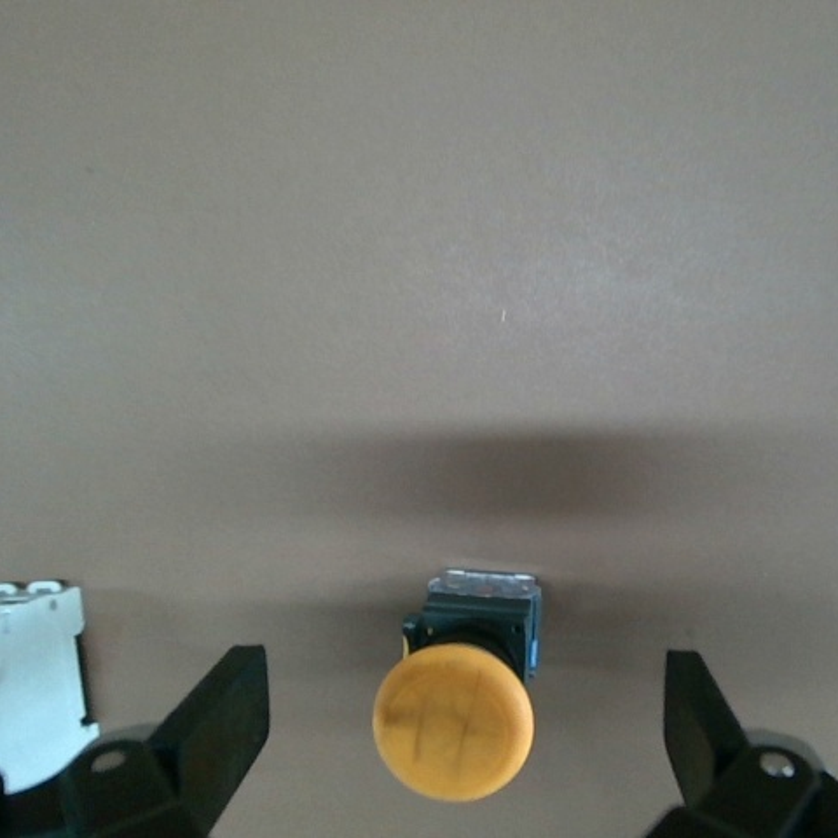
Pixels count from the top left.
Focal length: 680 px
Width-wise, the yellow cap at x=453, y=711 comes in at 38 mm.
Along the camera's viewing axis, the yellow cap at x=453, y=711 is 159 mm out.
